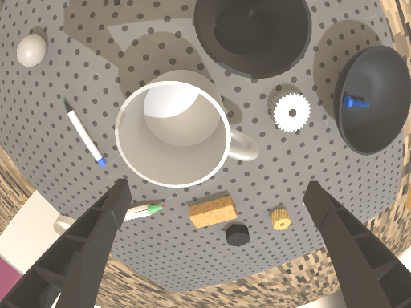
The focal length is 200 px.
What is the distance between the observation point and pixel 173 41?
17.9 centimetres

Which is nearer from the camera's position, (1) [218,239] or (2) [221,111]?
(2) [221,111]

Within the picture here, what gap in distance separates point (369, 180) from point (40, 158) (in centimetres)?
56.5

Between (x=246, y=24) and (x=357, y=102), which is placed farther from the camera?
(x=357, y=102)

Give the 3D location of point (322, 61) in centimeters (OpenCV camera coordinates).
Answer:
(13.3, -10.6, 18.3)

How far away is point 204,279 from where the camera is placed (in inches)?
16.49

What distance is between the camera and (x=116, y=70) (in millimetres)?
192

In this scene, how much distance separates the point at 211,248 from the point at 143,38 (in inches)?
13.89

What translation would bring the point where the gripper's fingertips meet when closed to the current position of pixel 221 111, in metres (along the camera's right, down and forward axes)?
(0.003, -0.052, 0.024)

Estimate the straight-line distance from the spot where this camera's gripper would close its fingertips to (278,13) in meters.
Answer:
0.151

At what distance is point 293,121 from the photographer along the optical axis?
20.5 centimetres

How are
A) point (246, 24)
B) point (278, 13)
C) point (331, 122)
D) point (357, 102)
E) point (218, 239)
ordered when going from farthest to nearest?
point (218, 239), point (331, 122), point (357, 102), point (246, 24), point (278, 13)

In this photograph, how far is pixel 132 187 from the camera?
0.272 metres

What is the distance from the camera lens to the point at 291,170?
0.257 m

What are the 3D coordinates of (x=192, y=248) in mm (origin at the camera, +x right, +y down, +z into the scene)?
(-25, 179, 347)

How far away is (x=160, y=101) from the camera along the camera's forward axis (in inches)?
8.16

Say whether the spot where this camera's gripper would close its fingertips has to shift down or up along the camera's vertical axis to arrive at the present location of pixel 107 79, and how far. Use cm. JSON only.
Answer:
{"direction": "up", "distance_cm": 10.7}

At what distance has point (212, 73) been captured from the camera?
0.197 m

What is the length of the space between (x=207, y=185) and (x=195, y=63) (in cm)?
15.7

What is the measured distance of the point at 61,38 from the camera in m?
0.166

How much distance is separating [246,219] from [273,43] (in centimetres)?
25.6

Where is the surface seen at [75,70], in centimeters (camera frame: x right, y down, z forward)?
(-15.5, -10.0, 18.8)

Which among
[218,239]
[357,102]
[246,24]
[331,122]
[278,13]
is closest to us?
[278,13]

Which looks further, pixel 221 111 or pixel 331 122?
pixel 331 122

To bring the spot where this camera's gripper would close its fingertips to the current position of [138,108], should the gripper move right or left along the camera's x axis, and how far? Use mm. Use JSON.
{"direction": "left", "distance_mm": 77}

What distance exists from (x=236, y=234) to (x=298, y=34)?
27.7 cm

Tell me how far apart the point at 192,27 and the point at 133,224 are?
306 millimetres
